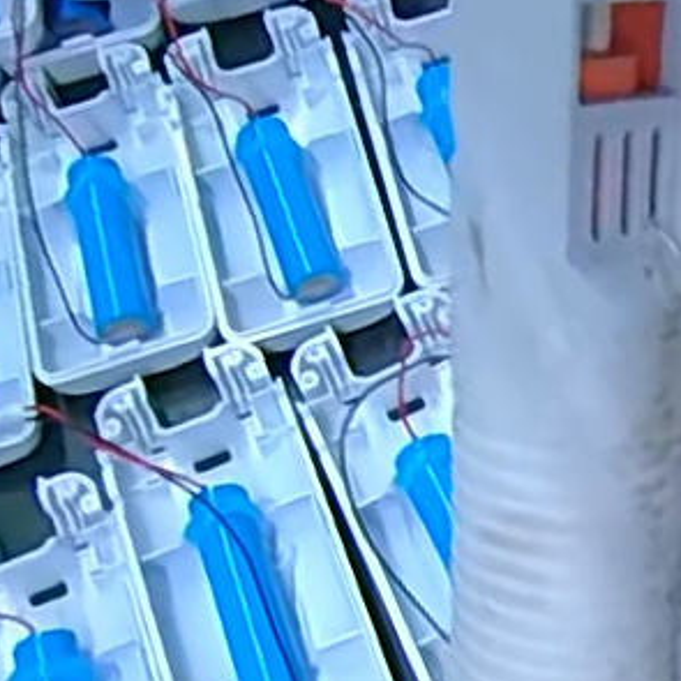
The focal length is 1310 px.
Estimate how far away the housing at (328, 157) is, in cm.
32.6
